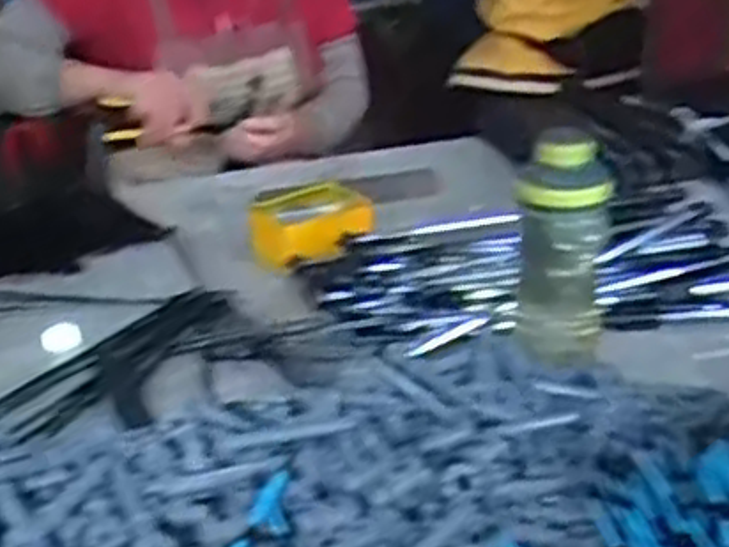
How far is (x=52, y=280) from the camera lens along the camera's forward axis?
1.045 m

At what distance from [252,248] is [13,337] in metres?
0.242

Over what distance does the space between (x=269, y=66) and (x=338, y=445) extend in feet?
2.684

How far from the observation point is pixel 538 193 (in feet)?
2.646

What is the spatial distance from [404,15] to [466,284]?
1.517 m

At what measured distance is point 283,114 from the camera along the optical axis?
1.419 m

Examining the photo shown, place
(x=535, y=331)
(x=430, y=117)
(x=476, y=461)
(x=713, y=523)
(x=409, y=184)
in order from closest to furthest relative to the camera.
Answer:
1. (x=713, y=523)
2. (x=476, y=461)
3. (x=535, y=331)
4. (x=409, y=184)
5. (x=430, y=117)

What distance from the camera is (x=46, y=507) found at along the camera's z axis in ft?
2.081

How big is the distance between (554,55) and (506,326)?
142.8cm

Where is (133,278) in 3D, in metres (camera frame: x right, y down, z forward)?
(-0.221, 0.005, 1.031)

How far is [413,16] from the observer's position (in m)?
2.317

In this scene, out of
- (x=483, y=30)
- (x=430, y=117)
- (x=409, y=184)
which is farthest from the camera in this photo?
(x=430, y=117)

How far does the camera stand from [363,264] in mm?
955

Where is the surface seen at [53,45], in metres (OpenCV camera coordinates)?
(-0.420, -0.309, 1.448)

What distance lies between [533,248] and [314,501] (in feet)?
0.920

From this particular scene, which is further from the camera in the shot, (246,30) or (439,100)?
(439,100)

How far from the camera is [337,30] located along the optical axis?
61.52 inches

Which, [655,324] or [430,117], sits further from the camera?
[430,117]

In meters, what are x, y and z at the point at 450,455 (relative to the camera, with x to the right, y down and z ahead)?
(0.056, 0.119, 0.716)

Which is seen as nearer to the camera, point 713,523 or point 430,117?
point 713,523

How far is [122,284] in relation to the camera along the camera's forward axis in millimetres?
1024

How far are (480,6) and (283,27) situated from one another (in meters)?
0.792

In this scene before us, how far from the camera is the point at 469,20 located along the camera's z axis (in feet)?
7.276
